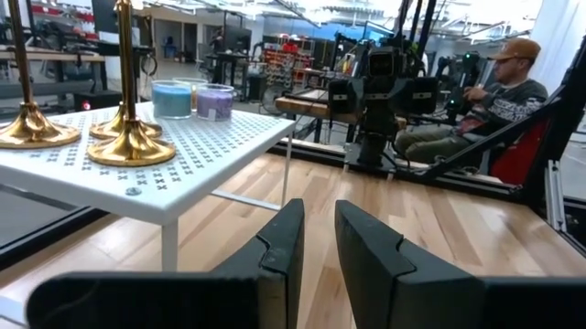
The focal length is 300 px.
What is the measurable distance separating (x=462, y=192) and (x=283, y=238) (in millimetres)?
843

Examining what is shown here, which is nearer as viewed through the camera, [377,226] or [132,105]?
[377,226]

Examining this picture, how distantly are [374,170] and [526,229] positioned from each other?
35.4 centimetres

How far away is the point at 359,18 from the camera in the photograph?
3817 millimetres

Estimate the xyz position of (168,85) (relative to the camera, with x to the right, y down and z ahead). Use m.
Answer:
(-0.170, -0.111, 0.398)

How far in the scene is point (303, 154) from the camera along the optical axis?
85.7 cm

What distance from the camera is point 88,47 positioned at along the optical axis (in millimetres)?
3520

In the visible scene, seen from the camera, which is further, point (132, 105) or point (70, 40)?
point (70, 40)

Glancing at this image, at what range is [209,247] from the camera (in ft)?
1.313

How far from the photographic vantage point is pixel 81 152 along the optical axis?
0.819 feet

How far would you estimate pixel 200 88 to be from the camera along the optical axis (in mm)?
415

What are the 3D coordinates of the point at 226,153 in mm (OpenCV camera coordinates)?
(-68, -14, 295)

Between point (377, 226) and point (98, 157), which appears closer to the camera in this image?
point (377, 226)

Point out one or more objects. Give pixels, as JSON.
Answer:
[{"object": "person", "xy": [476, 100]}]

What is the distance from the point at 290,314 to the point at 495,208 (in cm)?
80.7

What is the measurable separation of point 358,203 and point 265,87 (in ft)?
13.159

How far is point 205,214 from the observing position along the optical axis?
18.93 inches

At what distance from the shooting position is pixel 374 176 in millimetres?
796
